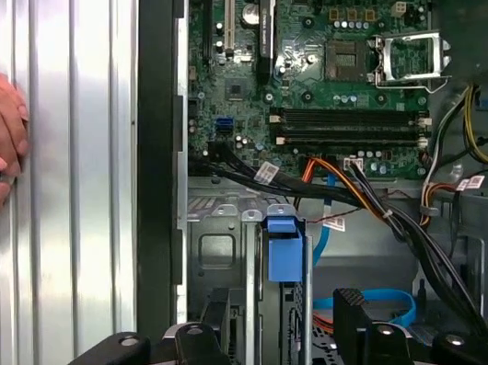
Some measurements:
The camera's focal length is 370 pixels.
The estimated length of the blue bracket at (284, 262) is 40 millimetres.
Measured across, the blue bracket at (284, 262) comes to 20 millimetres.
Of the motherboard at (291, 12) and the blue bracket at (284, 262), nearest the camera position is the blue bracket.
